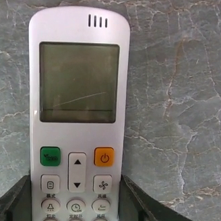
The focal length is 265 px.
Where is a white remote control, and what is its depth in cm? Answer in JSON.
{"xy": [77, 141], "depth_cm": 12.8}
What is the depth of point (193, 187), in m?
0.163
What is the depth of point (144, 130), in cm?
15.1
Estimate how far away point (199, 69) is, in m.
0.145
